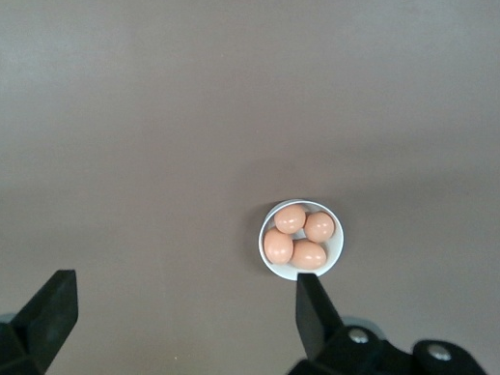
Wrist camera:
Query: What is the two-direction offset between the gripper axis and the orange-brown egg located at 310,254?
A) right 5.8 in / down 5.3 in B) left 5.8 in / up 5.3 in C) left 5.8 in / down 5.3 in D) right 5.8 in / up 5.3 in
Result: A
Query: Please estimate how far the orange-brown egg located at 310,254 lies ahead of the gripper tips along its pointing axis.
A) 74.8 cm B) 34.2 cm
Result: B
